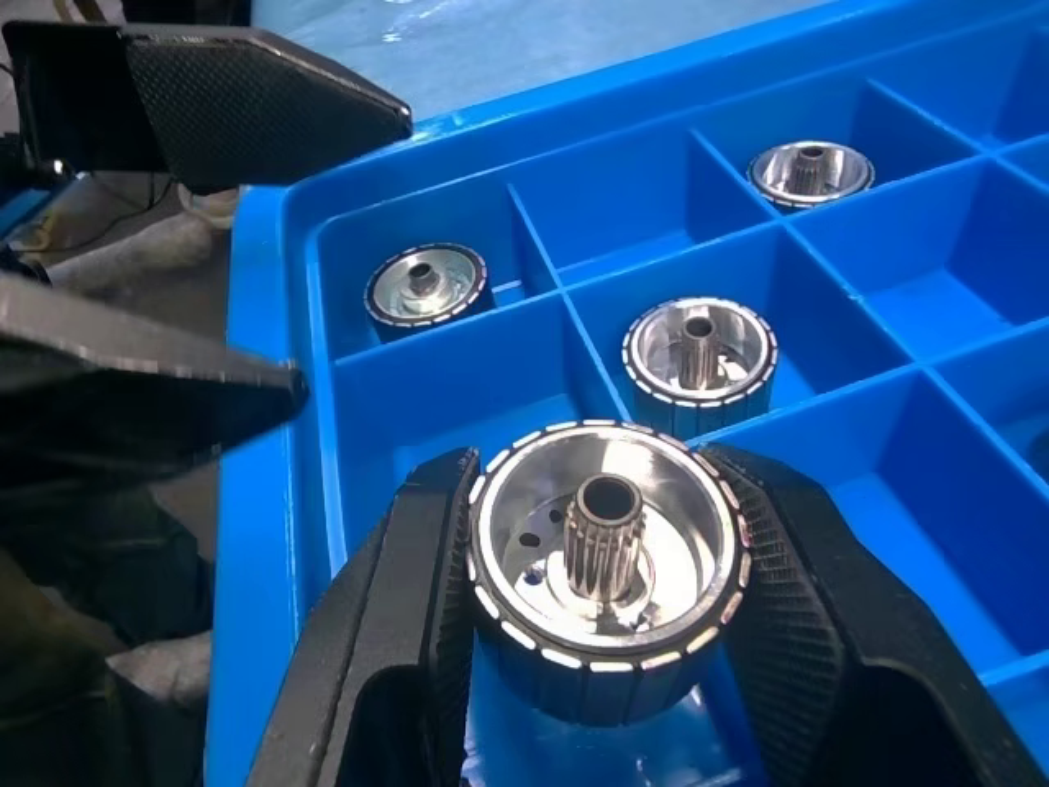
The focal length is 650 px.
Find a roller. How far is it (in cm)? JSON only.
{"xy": [608, 568], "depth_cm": 8.0}
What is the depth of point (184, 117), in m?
0.115
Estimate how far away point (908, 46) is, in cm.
17.9
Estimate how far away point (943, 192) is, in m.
0.158
